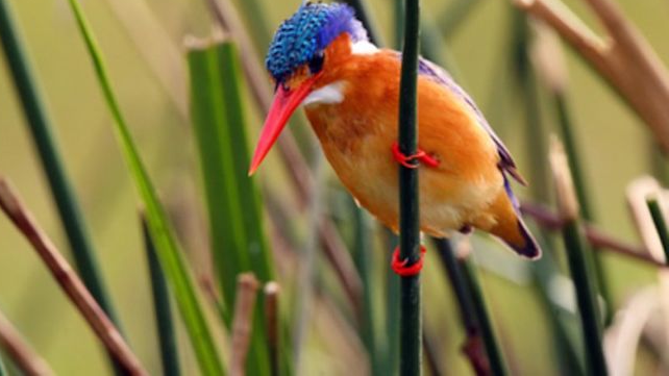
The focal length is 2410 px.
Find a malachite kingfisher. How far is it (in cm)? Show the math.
Location: (368, 128)
Endpoints: (274, 36), (539, 249)
Size in the image = sqrt((539 - 274)^2 + (249 - 36)^2) = 340 px
Physical size ≈ 9.0 cm
Depth = focal length * physical size / size in the image = 2410 * 9.0 / 340 = 63.8 cm
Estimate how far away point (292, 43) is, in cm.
61.4
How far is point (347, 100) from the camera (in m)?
0.639
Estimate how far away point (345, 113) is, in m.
0.638
